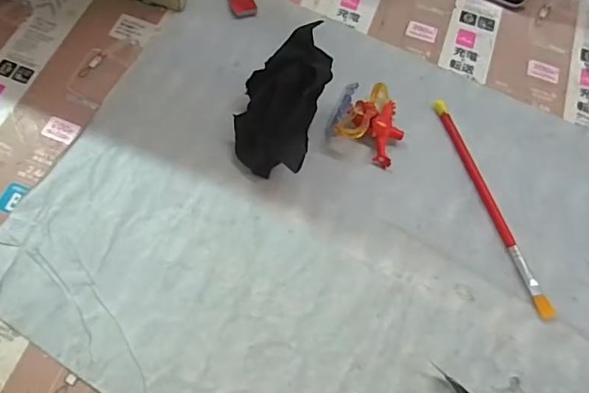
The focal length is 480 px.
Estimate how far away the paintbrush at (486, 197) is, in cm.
32.0
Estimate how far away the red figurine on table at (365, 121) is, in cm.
33.3
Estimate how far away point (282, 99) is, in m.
0.292
